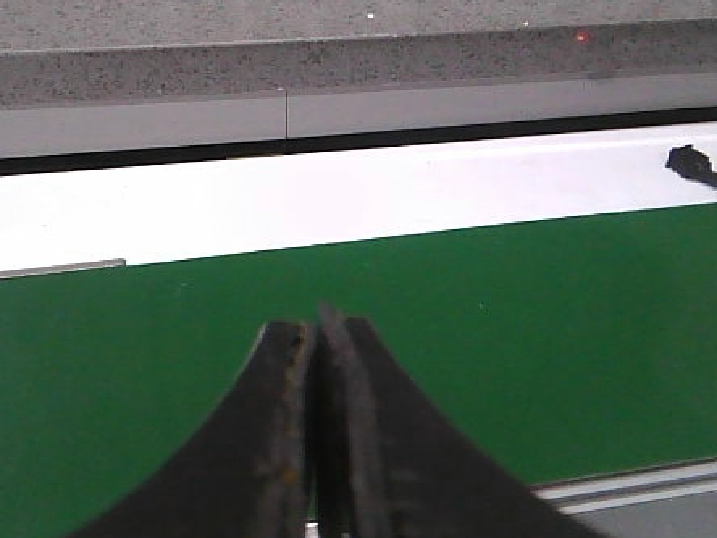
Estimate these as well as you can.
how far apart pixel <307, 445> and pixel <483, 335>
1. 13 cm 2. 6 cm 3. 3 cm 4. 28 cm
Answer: 4.
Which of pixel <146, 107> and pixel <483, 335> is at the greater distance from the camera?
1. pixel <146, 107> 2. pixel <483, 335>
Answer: 1.
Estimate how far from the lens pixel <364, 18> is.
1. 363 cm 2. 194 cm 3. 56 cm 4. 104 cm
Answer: 3.
